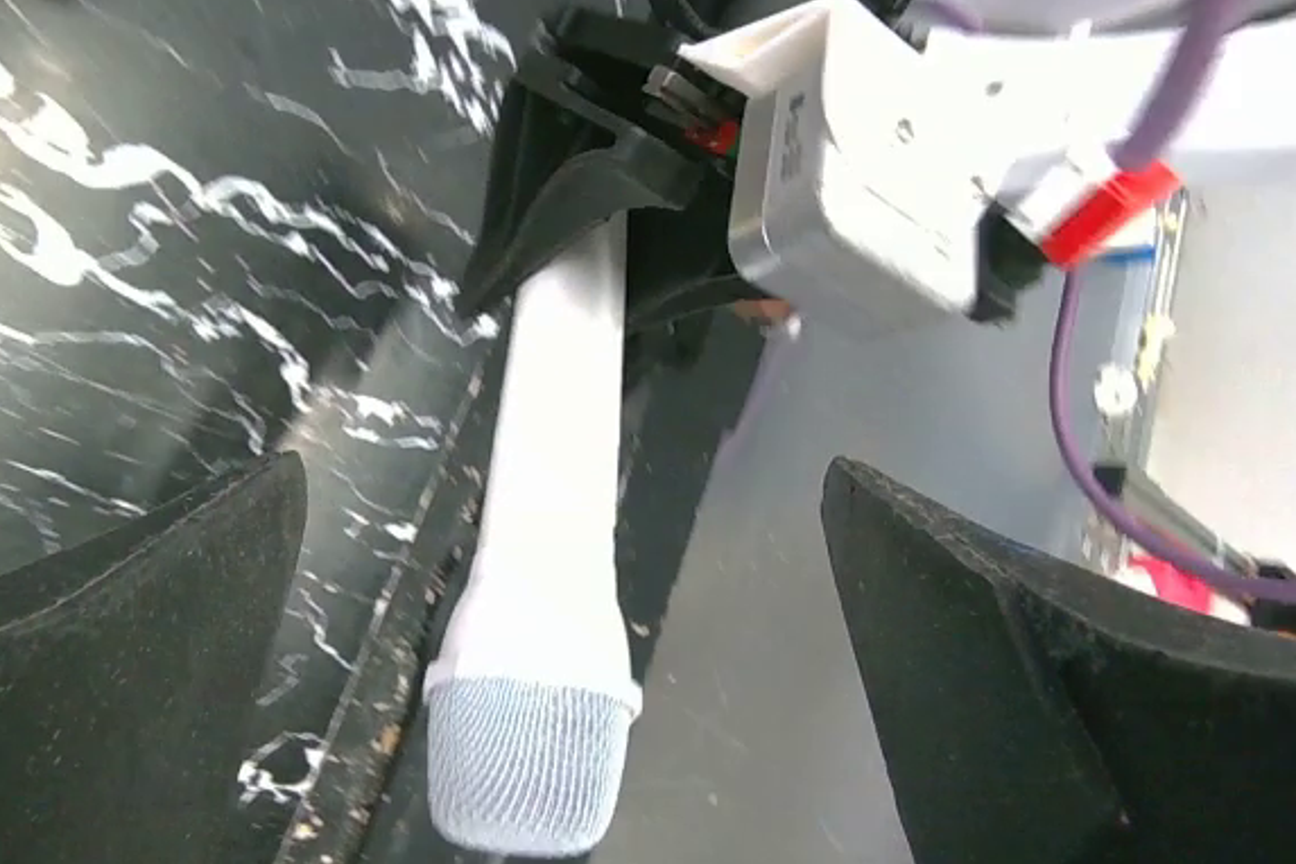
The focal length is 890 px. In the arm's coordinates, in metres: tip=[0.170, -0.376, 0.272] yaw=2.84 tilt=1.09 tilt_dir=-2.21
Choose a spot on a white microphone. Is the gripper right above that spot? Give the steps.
White microphone: at (532, 695)
Going straight down, the gripper lands at: (222, 471)
Offset right in the image: about 0.017 m
Offset up in the image: about -0.045 m
Image right, in the arm's axes = (cos(yaw), sin(yaw)) = (cos(2.84), sin(2.84)) = (-0.955, 0.297)
Image up, in the arm's axes = (-sin(yaw), cos(yaw)) = (-0.297, -0.955)
Move = offset right * image right + offset up * image up = 0.017 * (-0.955, 0.297) + (-0.045) * (-0.297, -0.955) = (-0.003, 0.048) m
Goal = tip + move = (0.170, -0.376) + (-0.003, 0.048) = (0.167, -0.328) m
Length of the move = sqrt((-0.003)^2 + 0.048^2) = 0.048 m
Lined up (within 0.02 m)? 0.048 >= 0.02, so no
